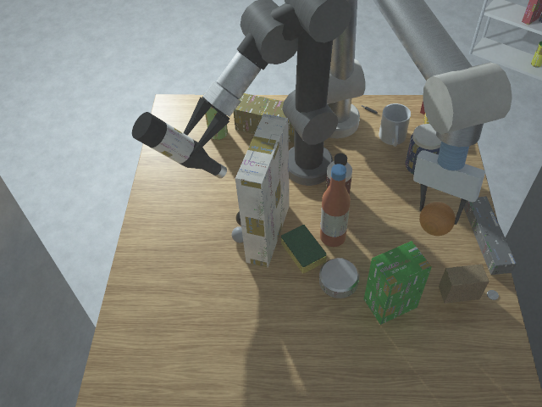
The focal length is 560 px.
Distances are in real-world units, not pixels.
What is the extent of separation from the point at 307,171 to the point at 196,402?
1.965 feet

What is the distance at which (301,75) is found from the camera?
1172 mm

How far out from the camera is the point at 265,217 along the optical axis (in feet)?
3.646

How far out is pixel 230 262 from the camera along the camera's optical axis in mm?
1261

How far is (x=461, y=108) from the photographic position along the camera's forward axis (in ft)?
2.794

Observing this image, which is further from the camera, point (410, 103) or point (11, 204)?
point (410, 103)

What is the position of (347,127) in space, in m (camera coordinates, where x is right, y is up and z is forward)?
(0.201, 0.199, 1.468)

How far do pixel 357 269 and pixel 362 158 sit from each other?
334 mm

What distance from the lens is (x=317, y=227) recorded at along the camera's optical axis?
131.3 cm

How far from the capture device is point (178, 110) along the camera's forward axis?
1583 millimetres

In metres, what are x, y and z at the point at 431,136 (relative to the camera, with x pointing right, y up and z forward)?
(0.381, 0.158, 1.326)

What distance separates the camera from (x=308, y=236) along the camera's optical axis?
49.50 inches

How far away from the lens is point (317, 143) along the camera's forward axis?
1291 millimetres

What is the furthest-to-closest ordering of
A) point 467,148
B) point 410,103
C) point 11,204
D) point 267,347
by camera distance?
point 410,103, point 11,204, point 267,347, point 467,148

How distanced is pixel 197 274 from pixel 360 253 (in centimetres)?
36.9

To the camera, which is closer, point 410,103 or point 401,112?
point 401,112

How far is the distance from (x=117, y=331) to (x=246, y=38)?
2.167ft

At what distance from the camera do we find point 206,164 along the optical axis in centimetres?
121.0

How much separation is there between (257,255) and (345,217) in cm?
20.9

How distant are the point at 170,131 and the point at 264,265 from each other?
362mm

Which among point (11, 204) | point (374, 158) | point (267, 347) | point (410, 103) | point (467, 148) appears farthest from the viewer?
point (410, 103)

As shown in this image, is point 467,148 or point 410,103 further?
point 410,103

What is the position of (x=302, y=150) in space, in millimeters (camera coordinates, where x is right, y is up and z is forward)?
(76, 126, 1333)
